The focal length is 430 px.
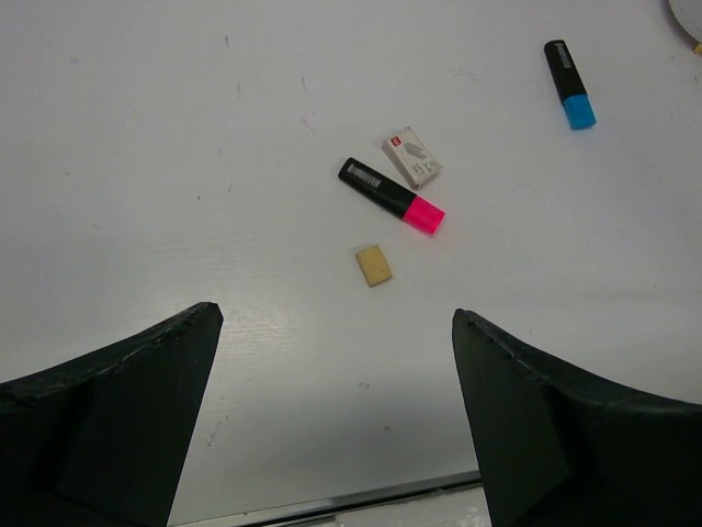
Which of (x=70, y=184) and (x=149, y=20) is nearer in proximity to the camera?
(x=70, y=184)

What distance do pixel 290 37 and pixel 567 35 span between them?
0.315 meters

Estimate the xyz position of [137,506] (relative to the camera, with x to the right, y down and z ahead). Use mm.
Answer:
(-48, 54, 96)

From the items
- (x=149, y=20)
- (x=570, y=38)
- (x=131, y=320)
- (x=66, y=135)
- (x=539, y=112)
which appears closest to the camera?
(x=131, y=320)

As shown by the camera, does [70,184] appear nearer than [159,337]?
No

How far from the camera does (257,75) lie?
421 mm

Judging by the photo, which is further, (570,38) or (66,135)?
(570,38)

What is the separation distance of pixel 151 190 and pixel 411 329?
262 mm

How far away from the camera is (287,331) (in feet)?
1.214

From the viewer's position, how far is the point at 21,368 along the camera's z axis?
0.335 metres

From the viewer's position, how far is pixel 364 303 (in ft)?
1.260

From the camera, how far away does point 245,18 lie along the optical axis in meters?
0.434

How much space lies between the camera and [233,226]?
384mm

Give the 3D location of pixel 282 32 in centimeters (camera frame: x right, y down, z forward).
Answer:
(-7.0, -24.0, 43.6)

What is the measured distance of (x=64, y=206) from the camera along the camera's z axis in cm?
36.8

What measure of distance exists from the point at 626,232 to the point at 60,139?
55.0 centimetres

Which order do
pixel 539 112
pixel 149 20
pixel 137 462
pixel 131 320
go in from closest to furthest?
pixel 137 462 < pixel 131 320 < pixel 149 20 < pixel 539 112

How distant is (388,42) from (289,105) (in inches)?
5.20

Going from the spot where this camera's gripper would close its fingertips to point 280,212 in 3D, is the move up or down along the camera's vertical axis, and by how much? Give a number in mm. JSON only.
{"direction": "up", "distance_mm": 67}

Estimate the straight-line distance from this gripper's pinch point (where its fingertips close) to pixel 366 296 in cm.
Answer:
23.7

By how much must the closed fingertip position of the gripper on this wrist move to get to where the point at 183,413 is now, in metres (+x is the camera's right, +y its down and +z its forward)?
(-0.041, 0.024, -0.029)

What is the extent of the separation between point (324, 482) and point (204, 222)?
24.2 cm

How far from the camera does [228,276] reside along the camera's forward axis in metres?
0.373

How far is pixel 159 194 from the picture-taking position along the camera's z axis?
381 millimetres

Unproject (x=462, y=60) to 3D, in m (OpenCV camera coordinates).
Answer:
(0.119, -0.221, 0.458)

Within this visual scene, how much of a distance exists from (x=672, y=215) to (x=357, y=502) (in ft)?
1.403

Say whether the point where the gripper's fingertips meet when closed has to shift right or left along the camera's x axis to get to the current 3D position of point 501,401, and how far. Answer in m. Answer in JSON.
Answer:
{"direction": "right", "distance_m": 0.041}
